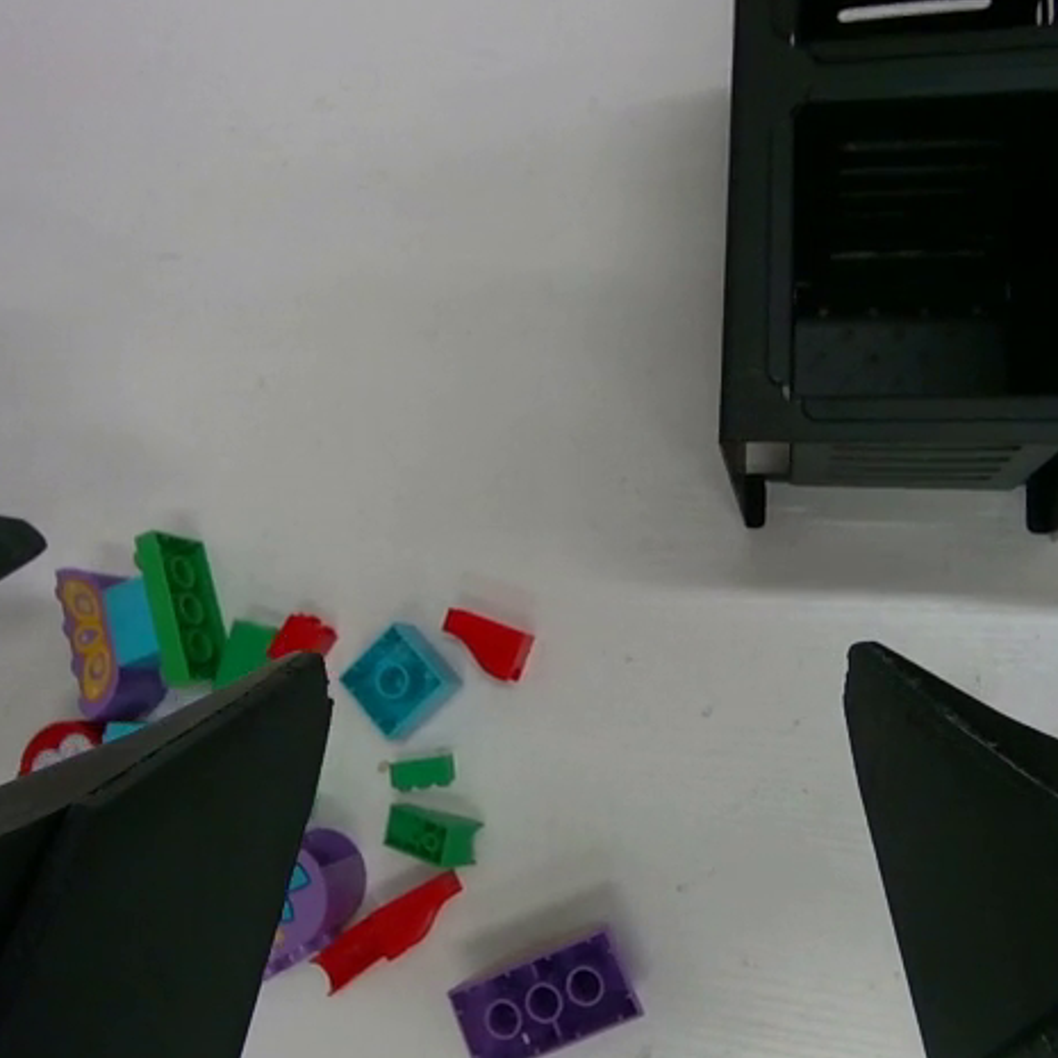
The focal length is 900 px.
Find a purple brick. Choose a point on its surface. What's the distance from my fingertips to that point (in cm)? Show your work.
Where the fingertips would meet: pixel (585, 666), depth ≈ 14.9 cm
Purple brick: pixel (563, 997), depth ≈ 31.1 cm
Forward = object depth - fingertip depth = 31.1 - 14.9 = 16.2 cm
Right of the fingertips ≈ -1.3 cm
Down from the fingertips ≈ 13.6 cm
Straight-line distance = √(forward² + right² + down²) = √(16.2² + (-1.3)² + 13.6²) = 21.2 cm
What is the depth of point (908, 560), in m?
0.327
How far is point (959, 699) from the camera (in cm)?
11.5
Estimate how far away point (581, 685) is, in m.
0.344
